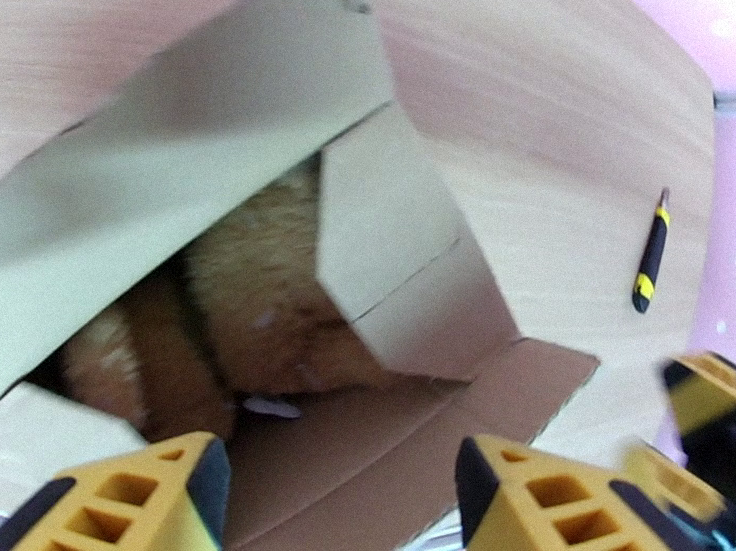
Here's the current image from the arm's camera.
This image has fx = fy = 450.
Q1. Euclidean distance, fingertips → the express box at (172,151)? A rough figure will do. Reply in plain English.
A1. Close to 100 mm.

